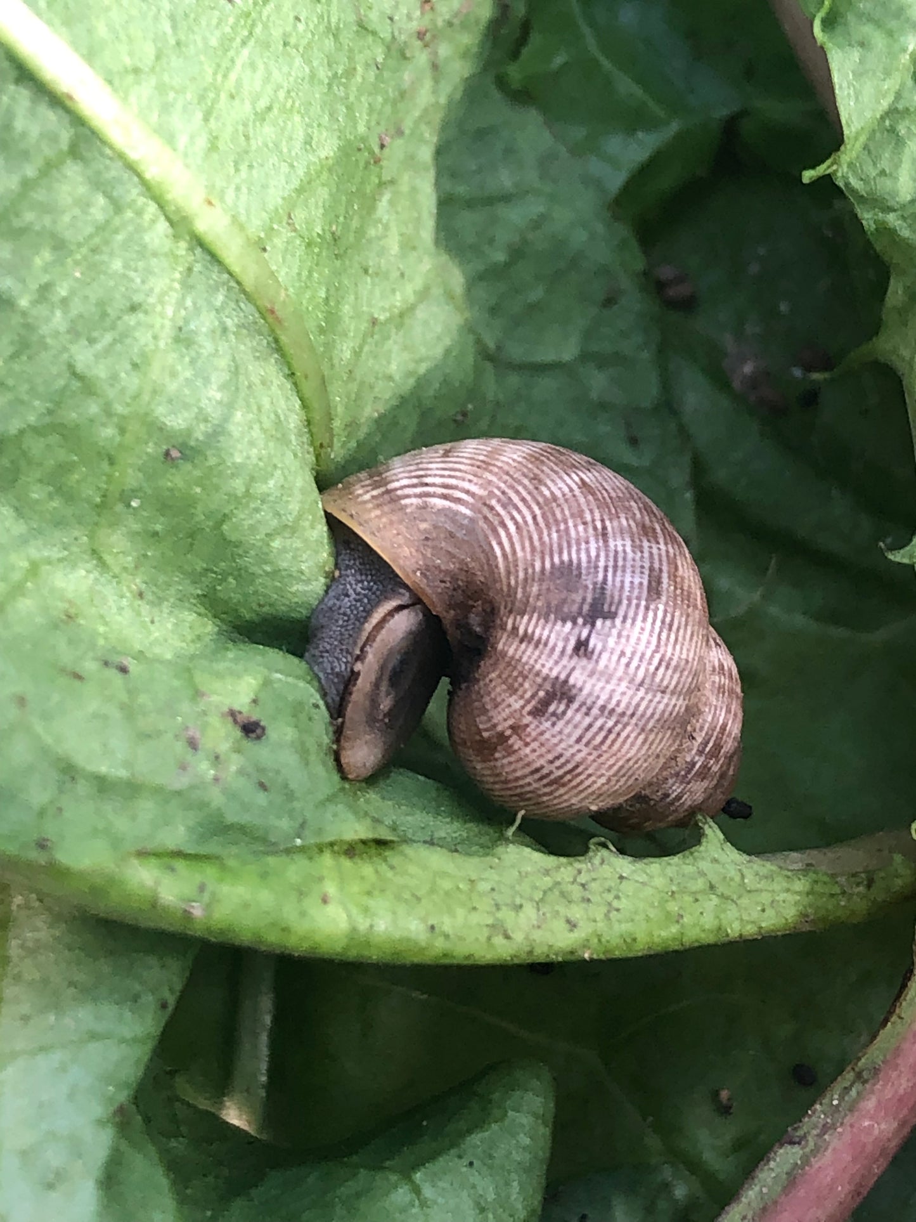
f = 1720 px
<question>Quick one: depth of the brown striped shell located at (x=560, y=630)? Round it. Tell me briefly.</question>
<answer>About 0.05 m.</answer>
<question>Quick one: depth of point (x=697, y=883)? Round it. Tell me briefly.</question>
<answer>About 0.05 m.</answer>
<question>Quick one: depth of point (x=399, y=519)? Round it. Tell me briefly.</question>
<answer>About 0.05 m.</answer>
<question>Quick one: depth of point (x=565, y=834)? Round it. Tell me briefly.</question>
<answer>About 0.05 m.</answer>
